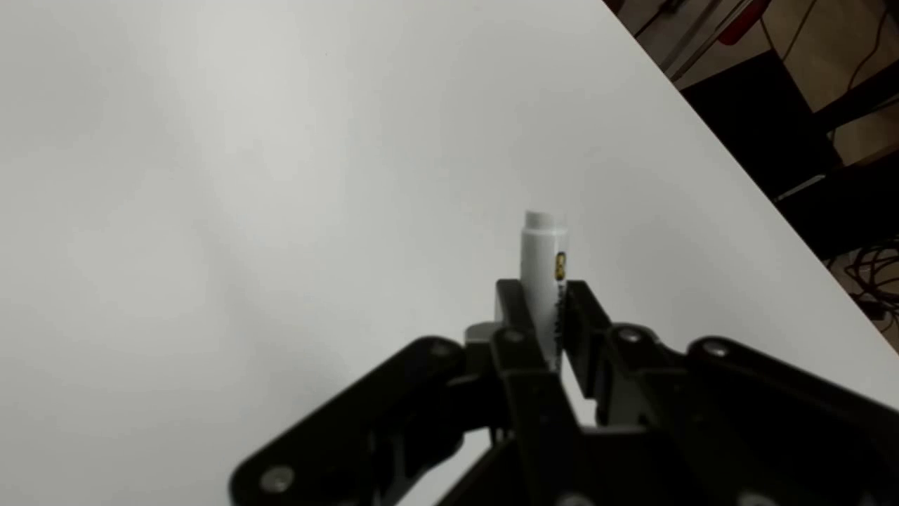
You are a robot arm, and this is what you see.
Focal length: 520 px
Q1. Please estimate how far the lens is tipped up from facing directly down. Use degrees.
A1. 27

